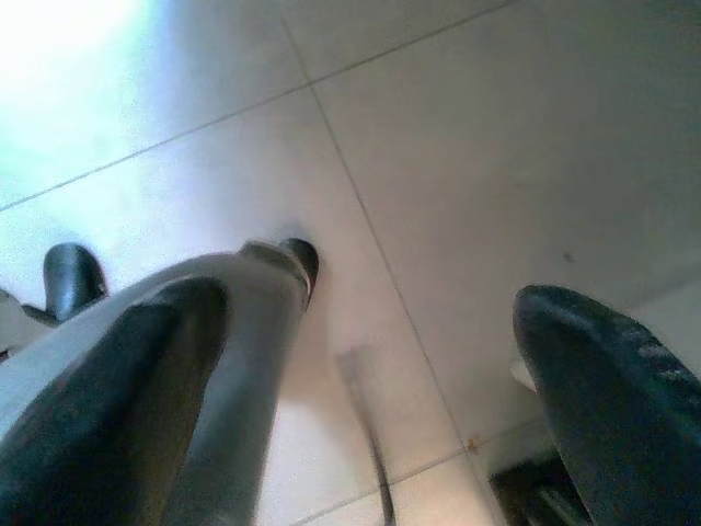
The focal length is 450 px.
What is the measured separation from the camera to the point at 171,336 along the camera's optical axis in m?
0.073

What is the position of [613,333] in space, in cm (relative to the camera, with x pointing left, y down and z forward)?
(-4.2, 1.2, 7.0)

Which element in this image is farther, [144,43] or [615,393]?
[144,43]

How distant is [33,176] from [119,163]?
120mm

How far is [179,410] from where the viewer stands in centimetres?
7.7

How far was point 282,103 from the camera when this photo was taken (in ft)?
2.026

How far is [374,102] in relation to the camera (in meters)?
0.623

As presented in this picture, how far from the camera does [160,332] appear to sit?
7.2 cm

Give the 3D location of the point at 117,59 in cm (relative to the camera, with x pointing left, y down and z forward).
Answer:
(32.1, -27.3, 61.1)

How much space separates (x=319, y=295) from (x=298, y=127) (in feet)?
0.773

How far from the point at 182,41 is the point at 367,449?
0.632m

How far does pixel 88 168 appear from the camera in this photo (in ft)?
2.007

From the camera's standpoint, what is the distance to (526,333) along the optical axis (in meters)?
0.096

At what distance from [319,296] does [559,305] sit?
0.550 meters

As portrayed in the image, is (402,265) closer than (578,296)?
No

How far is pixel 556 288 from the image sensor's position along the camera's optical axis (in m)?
0.090

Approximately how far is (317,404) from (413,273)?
0.233 metres

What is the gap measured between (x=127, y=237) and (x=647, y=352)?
64.9 centimetres

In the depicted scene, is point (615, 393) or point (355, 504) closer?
point (615, 393)

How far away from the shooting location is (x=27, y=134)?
0.612 m

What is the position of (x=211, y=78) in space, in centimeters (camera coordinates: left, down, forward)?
(19.2, -24.8, 61.4)
